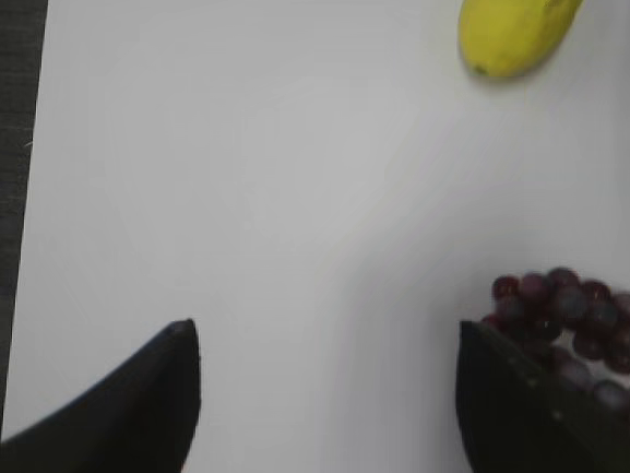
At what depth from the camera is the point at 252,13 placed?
375mm

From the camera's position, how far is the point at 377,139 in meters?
0.36

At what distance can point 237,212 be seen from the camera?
1.248 feet

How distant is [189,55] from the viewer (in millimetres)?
385

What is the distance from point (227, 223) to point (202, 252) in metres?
0.03

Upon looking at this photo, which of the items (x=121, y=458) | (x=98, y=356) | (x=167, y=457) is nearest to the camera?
(x=121, y=458)

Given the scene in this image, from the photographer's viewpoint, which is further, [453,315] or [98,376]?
[98,376]

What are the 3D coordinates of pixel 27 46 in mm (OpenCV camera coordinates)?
(-668, -442, 1247)

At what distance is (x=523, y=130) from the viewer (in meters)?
0.34

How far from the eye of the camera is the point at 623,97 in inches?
12.95

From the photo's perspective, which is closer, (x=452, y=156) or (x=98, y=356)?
(x=452, y=156)

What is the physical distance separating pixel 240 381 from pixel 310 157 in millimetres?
164

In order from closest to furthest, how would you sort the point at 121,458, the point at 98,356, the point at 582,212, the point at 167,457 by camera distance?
the point at 121,458 < the point at 167,457 < the point at 582,212 < the point at 98,356

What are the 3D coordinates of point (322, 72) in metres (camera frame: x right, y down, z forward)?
(0.005, -0.113, 0.366)

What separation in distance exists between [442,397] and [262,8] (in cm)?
29.2

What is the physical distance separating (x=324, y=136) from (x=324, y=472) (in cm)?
22.9

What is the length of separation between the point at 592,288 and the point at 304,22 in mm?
252

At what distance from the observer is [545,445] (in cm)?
7.7

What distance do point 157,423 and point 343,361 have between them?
28.0 cm

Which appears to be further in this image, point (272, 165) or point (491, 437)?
point (272, 165)

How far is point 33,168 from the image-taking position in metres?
0.41

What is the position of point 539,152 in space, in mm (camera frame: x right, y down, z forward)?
(143, -53, 339)

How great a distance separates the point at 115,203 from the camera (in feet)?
1.31
